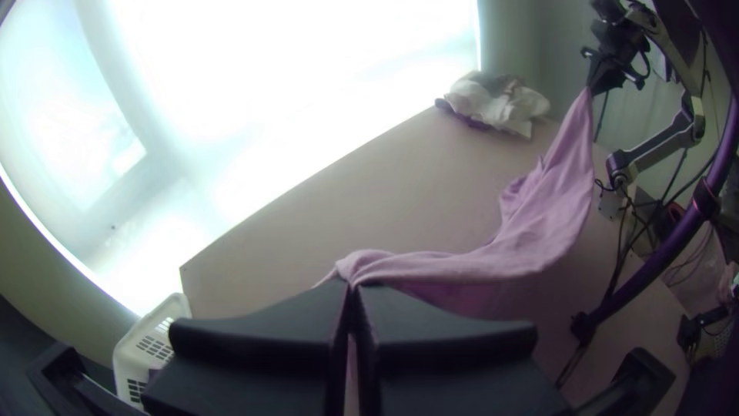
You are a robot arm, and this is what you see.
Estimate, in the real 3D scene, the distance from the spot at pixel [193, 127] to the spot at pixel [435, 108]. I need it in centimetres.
Around 77.7 cm

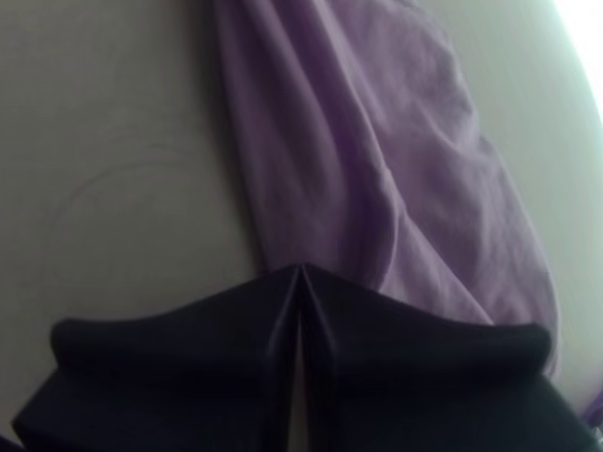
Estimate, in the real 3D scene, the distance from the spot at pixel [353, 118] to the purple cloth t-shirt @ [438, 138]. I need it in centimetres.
Around 4.8 cm

